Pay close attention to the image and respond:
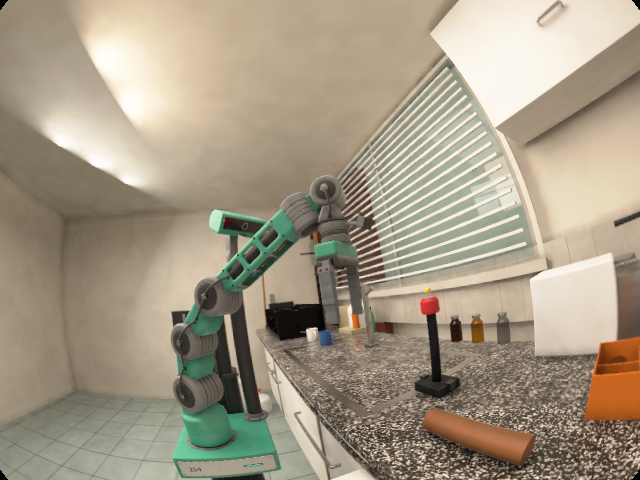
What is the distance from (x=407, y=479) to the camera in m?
0.23

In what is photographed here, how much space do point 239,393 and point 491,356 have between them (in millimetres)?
937

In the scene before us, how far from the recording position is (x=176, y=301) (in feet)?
8.57

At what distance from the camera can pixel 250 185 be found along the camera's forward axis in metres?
2.64

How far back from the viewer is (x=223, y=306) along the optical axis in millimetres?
508

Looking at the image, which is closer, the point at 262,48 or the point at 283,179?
the point at 262,48

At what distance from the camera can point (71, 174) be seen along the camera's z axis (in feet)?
4.61

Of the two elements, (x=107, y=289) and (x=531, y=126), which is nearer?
(x=531, y=126)

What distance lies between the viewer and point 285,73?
4.025 feet

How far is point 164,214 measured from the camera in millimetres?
2820

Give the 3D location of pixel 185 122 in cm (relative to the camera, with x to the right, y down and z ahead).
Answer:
(-101.2, -88.5, 143.7)

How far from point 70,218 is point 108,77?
2923 mm

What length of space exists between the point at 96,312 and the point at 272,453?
340.4 centimetres

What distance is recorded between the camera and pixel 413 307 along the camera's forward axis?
1617 mm

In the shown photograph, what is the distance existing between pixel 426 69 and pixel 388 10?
0.57 meters

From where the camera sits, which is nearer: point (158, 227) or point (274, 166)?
point (274, 166)

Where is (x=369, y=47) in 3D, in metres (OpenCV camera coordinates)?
(0.297, -1.153, 1.073)

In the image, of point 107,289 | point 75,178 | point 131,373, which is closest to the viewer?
point 75,178

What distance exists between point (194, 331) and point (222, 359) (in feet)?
0.93

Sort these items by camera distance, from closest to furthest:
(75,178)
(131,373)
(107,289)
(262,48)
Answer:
(262,48) → (75,178) → (131,373) → (107,289)

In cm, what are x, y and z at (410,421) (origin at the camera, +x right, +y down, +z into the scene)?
(21.6, 43.2, 42.1)

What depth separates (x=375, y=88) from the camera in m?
1.43

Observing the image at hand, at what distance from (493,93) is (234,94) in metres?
1.50
